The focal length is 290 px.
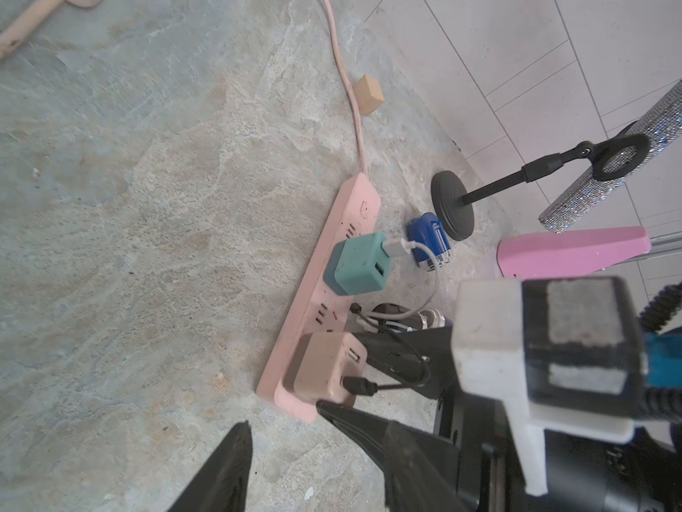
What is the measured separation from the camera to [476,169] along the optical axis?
684 mm

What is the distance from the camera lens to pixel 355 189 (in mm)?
308

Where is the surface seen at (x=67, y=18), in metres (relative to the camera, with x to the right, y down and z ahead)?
(-0.179, -0.145, 0.179)

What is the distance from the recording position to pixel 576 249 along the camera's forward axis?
52.2 cm

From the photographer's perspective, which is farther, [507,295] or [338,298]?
[338,298]

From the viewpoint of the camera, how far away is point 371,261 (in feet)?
0.773

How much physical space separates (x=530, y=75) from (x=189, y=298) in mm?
631

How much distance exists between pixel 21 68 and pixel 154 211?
98mm

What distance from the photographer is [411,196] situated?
0.430 meters

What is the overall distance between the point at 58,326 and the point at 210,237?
0.099 m

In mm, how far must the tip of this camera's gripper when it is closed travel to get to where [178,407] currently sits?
119

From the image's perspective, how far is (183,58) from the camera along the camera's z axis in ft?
0.759

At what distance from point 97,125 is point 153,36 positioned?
0.301 ft

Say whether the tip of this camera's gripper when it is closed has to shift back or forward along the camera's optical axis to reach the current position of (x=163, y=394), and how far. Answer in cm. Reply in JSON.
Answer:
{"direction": "forward", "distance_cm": 6.7}

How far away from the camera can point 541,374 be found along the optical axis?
0.308ft

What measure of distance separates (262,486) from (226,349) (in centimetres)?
8.9

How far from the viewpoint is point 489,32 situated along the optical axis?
1.612 feet

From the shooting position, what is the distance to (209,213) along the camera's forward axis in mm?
213

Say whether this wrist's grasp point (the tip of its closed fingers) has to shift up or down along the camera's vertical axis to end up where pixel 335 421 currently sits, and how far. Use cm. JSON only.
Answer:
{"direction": "down", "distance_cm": 3.9}

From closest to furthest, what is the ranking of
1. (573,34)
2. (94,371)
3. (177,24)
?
(94,371)
(177,24)
(573,34)

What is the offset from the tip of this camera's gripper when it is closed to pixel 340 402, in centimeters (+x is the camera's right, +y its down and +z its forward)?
(0.6, 3.7, 9.5)

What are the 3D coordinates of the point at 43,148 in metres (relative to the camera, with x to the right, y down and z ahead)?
(-0.171, -0.058, 0.153)

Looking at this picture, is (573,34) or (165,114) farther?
(573,34)

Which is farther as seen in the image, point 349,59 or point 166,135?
point 349,59

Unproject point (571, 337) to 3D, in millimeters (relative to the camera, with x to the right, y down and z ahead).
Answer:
(67, 23, 89)

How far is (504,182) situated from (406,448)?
460mm

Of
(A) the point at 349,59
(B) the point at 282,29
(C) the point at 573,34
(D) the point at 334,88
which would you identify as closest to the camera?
(B) the point at 282,29
